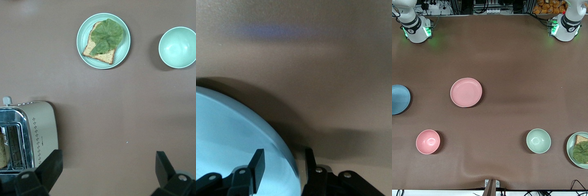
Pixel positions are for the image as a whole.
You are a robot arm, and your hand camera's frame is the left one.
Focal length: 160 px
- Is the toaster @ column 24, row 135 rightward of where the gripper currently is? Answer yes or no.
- no
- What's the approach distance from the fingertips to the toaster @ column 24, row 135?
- 30.3 cm
